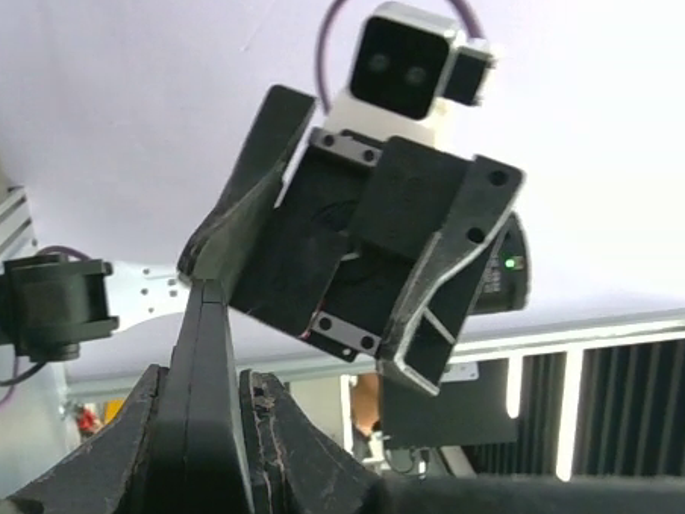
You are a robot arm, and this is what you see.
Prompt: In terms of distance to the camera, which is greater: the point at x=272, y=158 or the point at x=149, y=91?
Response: point at x=149, y=91

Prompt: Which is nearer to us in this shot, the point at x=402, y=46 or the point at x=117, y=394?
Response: point at x=402, y=46

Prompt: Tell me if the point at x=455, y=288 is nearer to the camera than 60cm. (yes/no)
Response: yes

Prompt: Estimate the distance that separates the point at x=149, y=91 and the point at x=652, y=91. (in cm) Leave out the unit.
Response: 61.3

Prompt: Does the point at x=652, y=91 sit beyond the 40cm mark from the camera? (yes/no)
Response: yes

